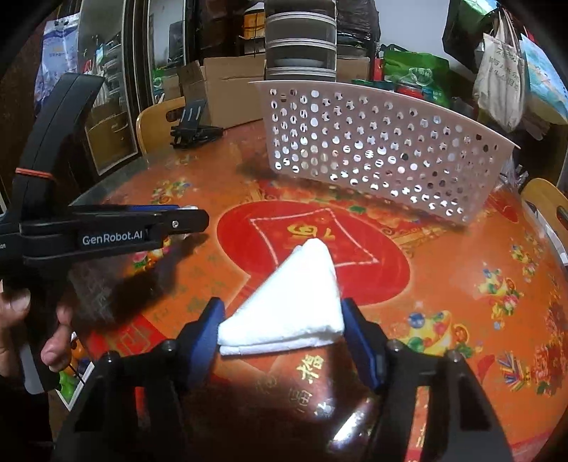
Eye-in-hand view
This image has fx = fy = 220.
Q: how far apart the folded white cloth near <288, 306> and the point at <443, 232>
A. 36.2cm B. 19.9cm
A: B
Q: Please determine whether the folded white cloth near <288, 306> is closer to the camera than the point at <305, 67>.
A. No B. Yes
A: B
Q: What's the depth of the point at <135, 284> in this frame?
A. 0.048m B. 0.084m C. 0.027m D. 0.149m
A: D
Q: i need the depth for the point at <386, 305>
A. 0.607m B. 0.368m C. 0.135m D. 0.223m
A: C
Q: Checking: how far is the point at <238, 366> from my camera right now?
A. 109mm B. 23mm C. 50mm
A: A
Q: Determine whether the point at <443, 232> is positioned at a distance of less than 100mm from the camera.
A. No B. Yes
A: A
